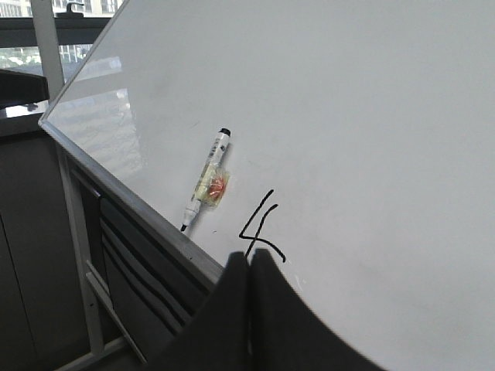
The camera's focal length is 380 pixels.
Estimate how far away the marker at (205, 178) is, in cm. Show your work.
Real size ~ 13.0 cm
Edge pixels: (183, 231), (227, 129)
Size in pixels = sqrt((227 - 183)**2 + (231 - 129)**2) = 111 px
Distance from the camera = focal length * real size / size in pixels = 380 * 13.0 / 111 = 44.5 cm
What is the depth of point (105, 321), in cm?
121.4
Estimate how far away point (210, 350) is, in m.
0.065
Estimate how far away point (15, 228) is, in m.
0.959
